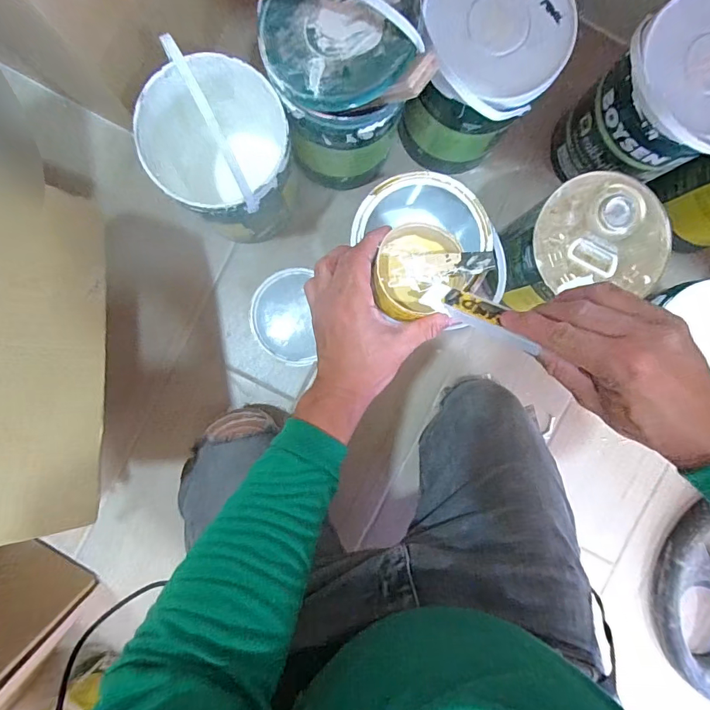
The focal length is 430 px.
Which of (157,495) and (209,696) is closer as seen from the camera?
(209,696)

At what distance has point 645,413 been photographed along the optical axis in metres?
0.28

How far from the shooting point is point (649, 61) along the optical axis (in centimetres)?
48.0

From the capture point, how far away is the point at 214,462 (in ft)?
1.77

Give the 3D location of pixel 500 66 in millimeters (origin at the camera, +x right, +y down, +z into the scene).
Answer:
(162, -322, 474)

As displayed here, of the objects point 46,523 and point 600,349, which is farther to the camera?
point 46,523

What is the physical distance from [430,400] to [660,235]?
378 millimetres

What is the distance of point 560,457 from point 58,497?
705 millimetres

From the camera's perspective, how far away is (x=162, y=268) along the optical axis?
2.210 ft

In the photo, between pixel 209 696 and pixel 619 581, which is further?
pixel 619 581

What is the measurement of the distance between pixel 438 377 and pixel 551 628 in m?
0.37

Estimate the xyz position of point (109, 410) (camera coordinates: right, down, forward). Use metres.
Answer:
(-0.386, 0.088, 0.669)

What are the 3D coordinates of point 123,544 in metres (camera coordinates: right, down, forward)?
(-0.378, 0.310, 0.696)

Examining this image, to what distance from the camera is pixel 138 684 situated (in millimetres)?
245

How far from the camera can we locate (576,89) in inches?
29.03

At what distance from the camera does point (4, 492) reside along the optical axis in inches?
14.39

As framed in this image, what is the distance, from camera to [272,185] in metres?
0.50

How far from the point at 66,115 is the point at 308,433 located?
733 mm

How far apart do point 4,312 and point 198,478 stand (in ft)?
0.93

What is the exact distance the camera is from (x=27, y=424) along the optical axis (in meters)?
0.37

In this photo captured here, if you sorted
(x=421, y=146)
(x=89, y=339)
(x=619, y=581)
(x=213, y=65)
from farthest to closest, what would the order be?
(x=619, y=581), (x=421, y=146), (x=213, y=65), (x=89, y=339)

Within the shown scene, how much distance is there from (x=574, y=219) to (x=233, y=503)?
481mm

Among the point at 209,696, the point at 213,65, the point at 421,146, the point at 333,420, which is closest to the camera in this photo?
the point at 209,696
